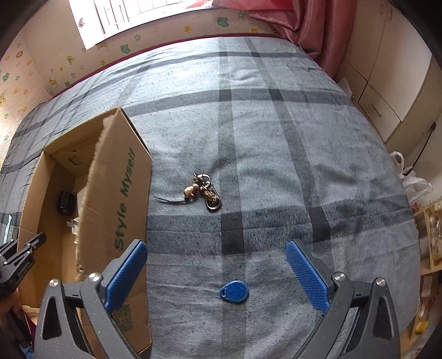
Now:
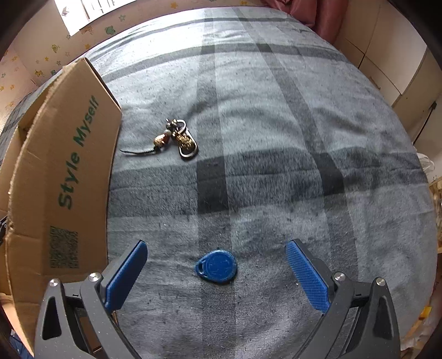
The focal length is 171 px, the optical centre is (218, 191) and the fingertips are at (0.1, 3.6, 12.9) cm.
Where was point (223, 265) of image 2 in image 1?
[239, 291]
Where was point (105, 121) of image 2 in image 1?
[141, 171]
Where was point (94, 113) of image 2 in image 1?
[133, 164]
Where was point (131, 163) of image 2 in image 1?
[166, 209]
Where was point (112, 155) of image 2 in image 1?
[147, 199]
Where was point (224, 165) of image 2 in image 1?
[242, 219]
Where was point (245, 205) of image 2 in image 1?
[256, 250]
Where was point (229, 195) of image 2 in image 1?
[245, 242]
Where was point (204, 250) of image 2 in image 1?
[226, 280]
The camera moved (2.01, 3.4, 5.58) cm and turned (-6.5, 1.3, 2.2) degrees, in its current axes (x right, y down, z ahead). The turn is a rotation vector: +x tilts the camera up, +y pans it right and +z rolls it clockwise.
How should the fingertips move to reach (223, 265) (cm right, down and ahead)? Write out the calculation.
In image 1: (239, 291)
Lens distortion: too large to triangulate
Depth by eye ≈ 12.6 cm
Right of the camera ≈ 0.4 cm
Down from the camera ≈ 5.9 cm
From the fingertips = (right, down, depth) - fingertips = (0.4, 5.9, 12.6) - (0.1, 3.6, 12.9) = (0.3, 2.3, -0.3) cm
Between the fingers? no
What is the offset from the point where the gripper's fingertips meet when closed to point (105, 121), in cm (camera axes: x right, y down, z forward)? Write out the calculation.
In image 1: (141, 171)
Lens distortion: too large to triangulate
Depth by eye ≈ 15.8 cm
Right of the camera ≈ -13.5 cm
Down from the camera ≈ -8.3 cm
From the fingertips = (right, down, depth) - fingertips = (-13.5, -8.3, 15.8) - (0.1, 3.6, 12.9) = (-13.6, -11.9, 2.9) cm
Between the fingers? no
